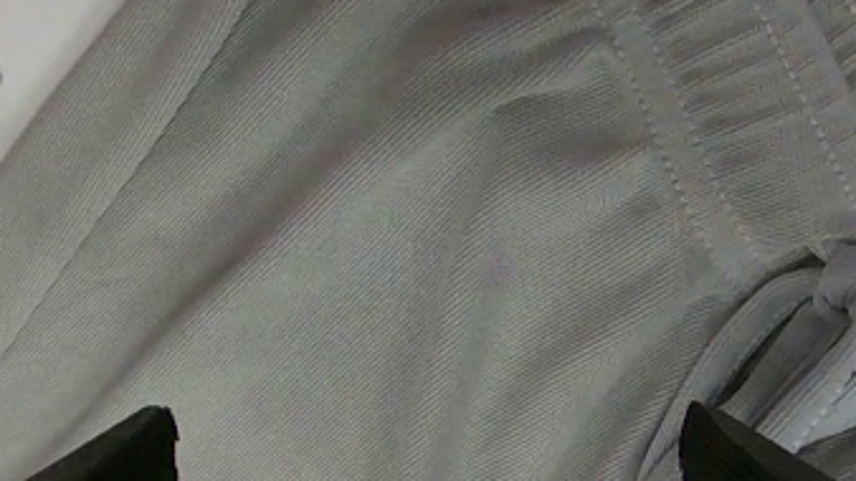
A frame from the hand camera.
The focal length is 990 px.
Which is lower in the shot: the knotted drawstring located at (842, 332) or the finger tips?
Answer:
the finger tips
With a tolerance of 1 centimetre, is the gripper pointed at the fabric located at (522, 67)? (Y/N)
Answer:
N
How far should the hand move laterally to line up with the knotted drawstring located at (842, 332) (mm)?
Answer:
75 millimetres right
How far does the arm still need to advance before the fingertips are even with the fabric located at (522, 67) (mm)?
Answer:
~75 millimetres
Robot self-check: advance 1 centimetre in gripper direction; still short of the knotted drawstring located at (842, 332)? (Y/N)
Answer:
Y
